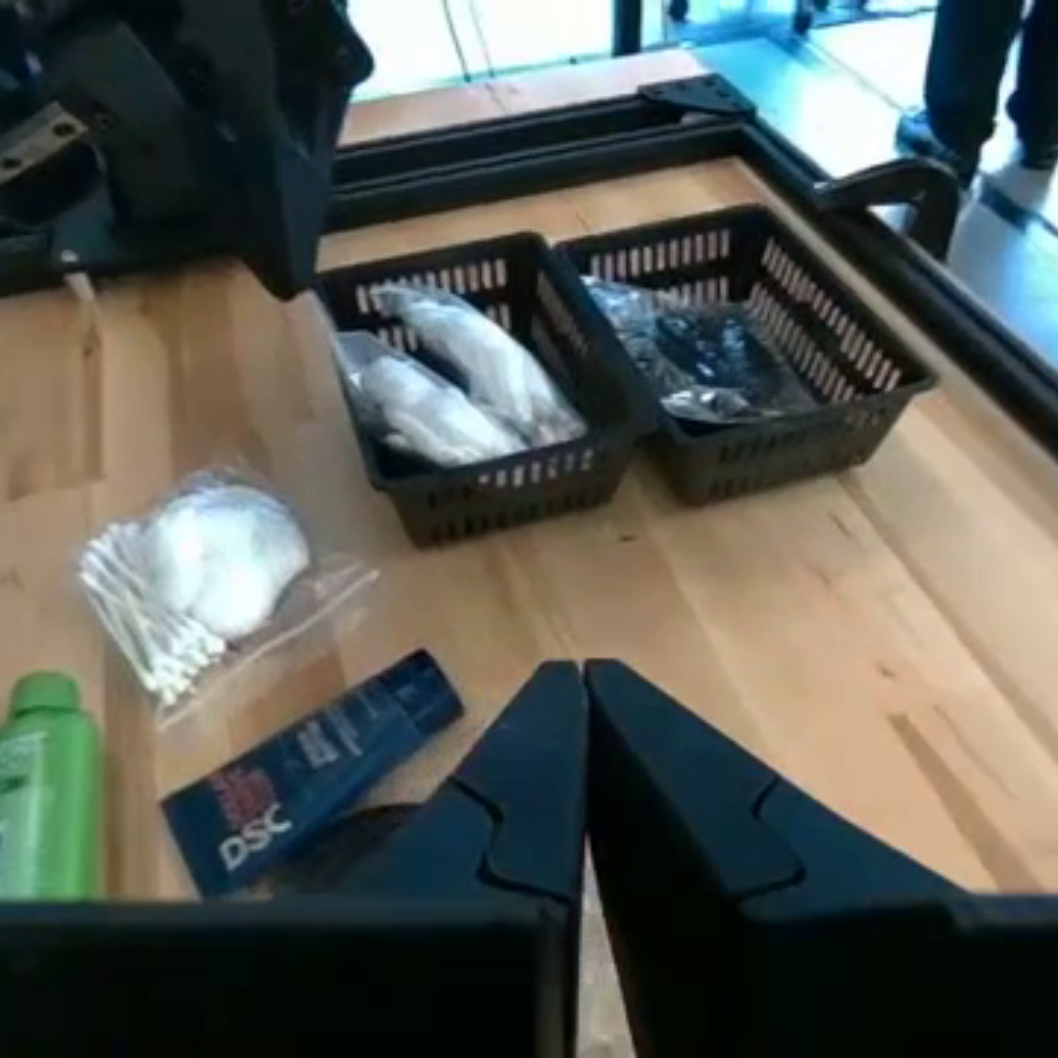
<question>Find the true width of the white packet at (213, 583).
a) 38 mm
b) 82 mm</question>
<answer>b)</answer>
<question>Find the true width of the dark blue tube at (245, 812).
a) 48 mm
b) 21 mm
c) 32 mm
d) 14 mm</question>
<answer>c)</answer>
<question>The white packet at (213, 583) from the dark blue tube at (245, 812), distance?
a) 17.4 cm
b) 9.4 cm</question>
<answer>b)</answer>
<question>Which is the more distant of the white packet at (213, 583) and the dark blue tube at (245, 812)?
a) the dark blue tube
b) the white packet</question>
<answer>b)</answer>
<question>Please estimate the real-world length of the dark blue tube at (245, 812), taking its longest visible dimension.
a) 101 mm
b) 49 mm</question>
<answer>a)</answer>
